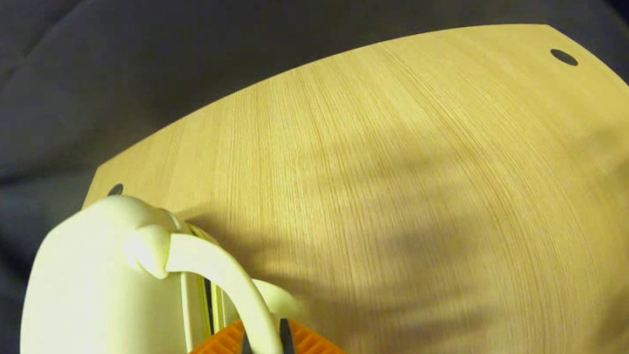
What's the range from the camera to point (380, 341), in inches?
8.0 in.
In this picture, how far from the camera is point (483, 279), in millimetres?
207 mm.
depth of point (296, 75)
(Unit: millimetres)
452 mm.
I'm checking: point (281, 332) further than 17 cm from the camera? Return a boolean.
False
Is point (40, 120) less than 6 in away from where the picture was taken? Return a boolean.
False
